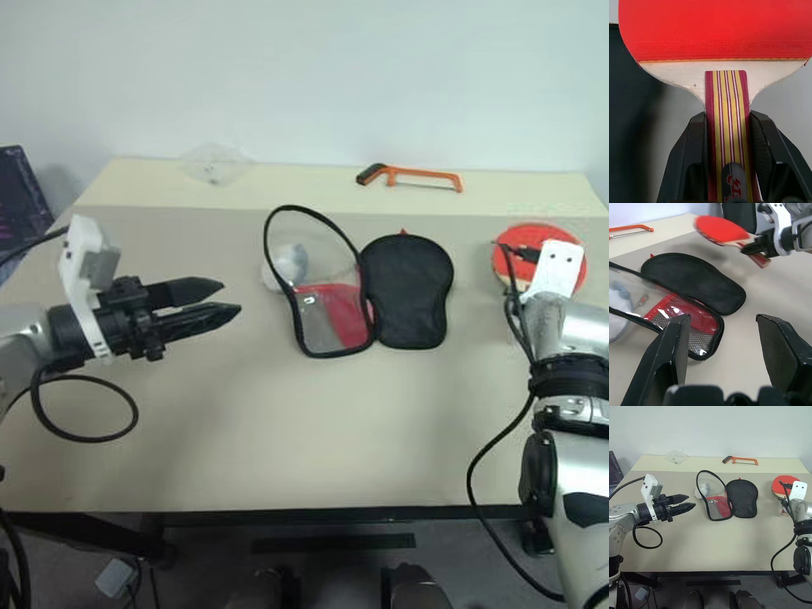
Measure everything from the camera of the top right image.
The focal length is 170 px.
Q: Please tell me the depth of the table tennis paddle seen at (722, 29) as seen from the camera. Give it in meters. Tell me briefly.
A: About 0.111 m.
Q: Please tell me the depth of pixel (677, 157) as seen from the camera. Give it in meters. Tell me briefly.
A: About 0.064 m.
Q: Please tell me the depth of pixel (627, 17) as seen from the camera. Give it in meters. Tell me briefly.
A: About 0.109 m.
Q: Please tell me the depth of pixel (748, 16) as seen from the camera. Give it in meters. Tell me briefly.
A: About 0.111 m.
Q: Please tell me the depth of pixel (775, 25) as seen from the camera. Give it in meters. Tell me briefly.
A: About 0.113 m.
Q: Please tell me the depth of pixel (722, 155) as seen from the camera. Give it in meters. Tell me briefly.
A: About 0.080 m.
